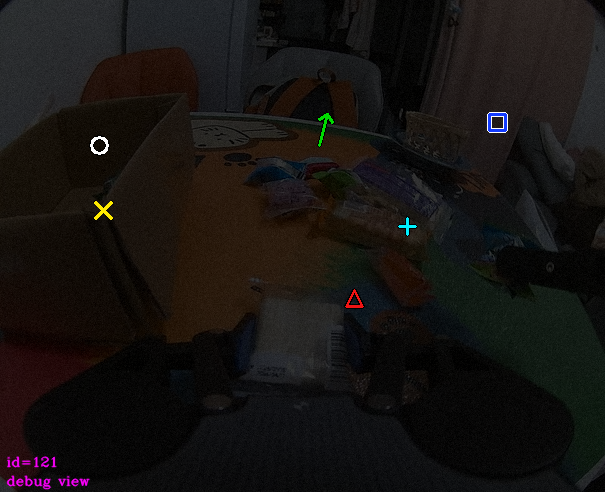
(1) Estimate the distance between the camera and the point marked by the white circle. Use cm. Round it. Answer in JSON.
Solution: {"answer_cm": 22}
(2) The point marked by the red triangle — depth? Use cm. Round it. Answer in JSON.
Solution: {"answer_cm": 20}
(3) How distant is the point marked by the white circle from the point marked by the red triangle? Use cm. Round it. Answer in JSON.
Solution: {"answer_cm": 29}
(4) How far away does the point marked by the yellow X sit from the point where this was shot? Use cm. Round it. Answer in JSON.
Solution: {"answer_cm": 8}
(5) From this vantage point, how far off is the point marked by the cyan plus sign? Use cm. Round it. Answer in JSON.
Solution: {"answer_cm": 23}
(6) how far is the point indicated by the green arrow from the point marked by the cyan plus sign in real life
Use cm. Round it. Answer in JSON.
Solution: {"answer_cm": 63}
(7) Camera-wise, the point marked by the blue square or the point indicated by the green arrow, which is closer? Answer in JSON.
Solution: {"answer": "point indicated by the green arrow"}
